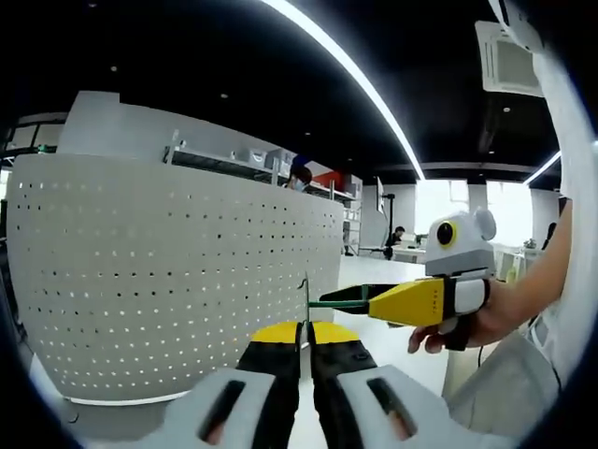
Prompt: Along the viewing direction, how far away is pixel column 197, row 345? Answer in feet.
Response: Roughly 0.8 ft

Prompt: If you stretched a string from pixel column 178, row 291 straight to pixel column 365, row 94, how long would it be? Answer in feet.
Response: Roughly 7.8 ft

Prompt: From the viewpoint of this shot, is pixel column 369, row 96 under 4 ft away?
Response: No

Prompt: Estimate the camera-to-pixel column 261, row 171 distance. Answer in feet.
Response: Roughly 8.8 ft

